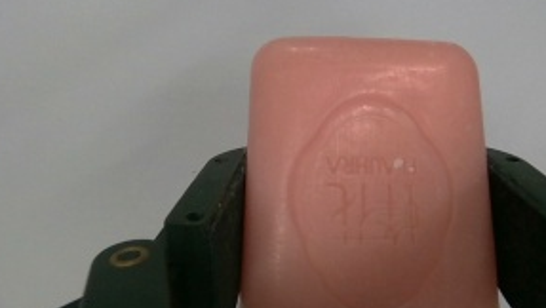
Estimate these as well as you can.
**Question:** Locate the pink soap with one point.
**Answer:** (x=368, y=211)

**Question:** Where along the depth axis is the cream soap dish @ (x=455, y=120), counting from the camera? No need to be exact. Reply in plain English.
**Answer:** I can't tell, because I don't see any cream soap dish.

